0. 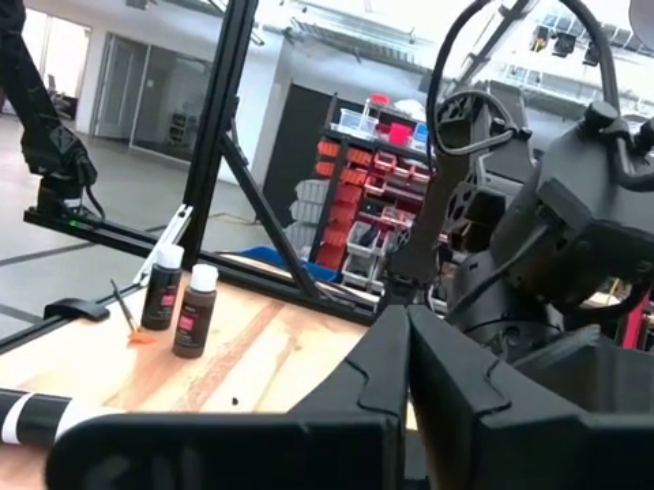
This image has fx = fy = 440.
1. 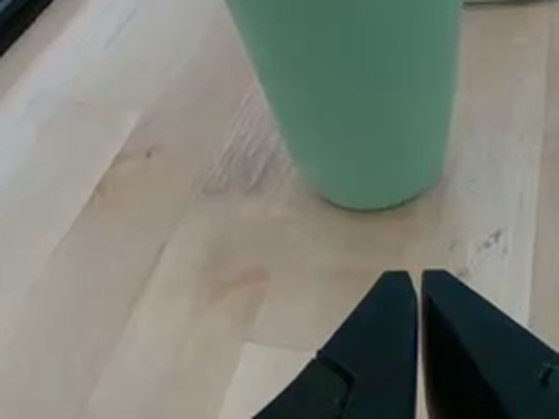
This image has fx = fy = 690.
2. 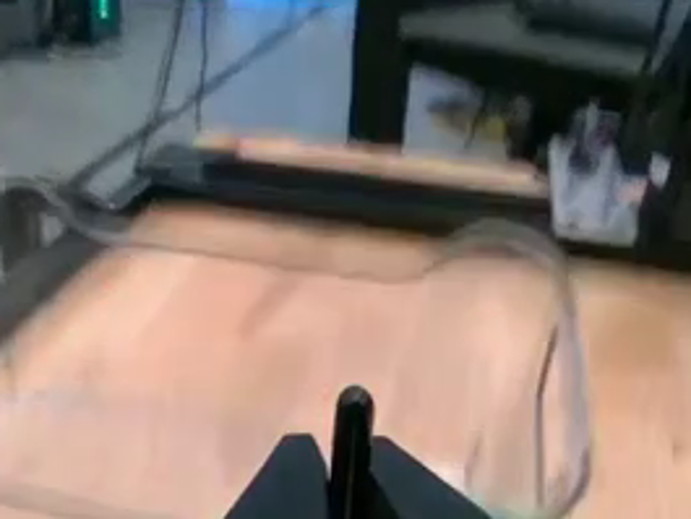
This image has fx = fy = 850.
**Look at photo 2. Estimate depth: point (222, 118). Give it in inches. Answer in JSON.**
{"result_in": 126.0}

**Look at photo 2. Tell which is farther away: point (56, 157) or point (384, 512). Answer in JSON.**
{"result": "point (56, 157)"}

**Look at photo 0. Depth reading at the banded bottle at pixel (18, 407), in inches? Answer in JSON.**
{"result_in": 12.4}

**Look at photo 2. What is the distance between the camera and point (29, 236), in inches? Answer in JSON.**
{"result_in": 19.5}

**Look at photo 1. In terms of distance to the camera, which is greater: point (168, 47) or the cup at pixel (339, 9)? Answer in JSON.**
{"result": "point (168, 47)"}

